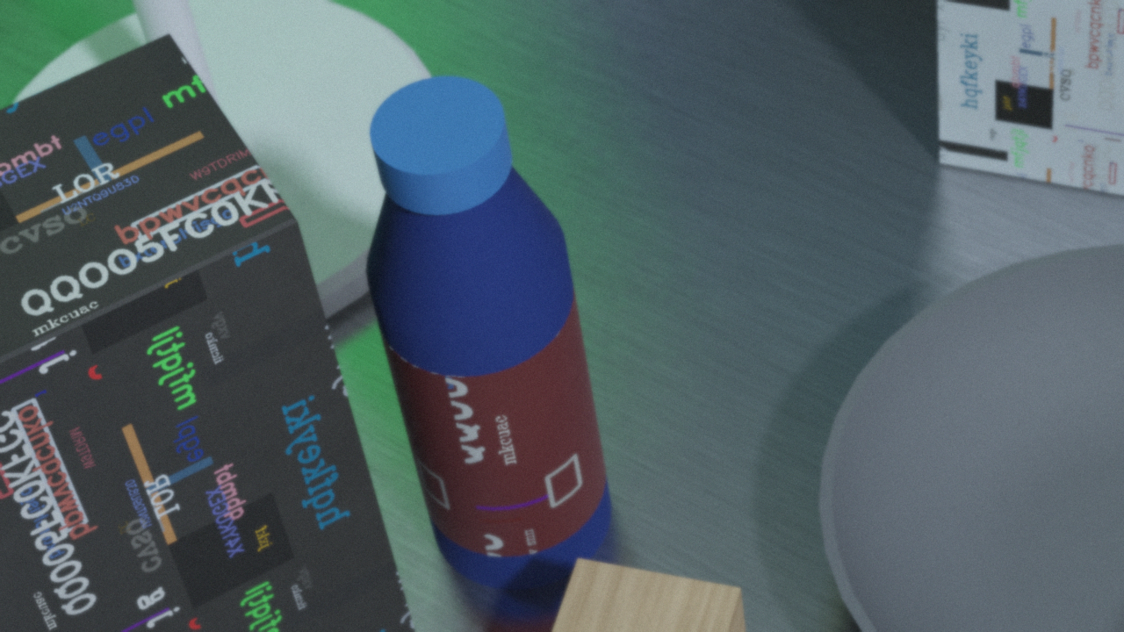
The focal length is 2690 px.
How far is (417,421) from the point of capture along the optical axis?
646 mm

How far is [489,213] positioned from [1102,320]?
18.7cm

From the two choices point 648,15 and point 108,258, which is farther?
point 648,15

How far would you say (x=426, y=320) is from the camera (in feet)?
2.00

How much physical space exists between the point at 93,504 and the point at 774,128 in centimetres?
27.9

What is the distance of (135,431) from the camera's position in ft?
1.86

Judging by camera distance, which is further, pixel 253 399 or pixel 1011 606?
pixel 1011 606

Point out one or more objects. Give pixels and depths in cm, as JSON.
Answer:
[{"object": "bottle", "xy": [484, 341], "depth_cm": 61.2}]

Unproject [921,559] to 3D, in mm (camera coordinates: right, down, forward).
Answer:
(89, 60, 667)

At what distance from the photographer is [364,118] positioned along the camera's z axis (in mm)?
784

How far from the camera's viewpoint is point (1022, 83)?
0.73 m

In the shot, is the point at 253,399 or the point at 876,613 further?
the point at 876,613

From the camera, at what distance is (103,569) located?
59.0 cm

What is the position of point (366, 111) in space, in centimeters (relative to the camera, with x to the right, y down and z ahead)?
(-5.7, -6.0, 78.6)

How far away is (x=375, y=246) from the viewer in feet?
2.02

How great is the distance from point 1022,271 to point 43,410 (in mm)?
268

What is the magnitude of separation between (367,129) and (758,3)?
0.13 metres

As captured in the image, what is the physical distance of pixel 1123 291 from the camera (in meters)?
0.70
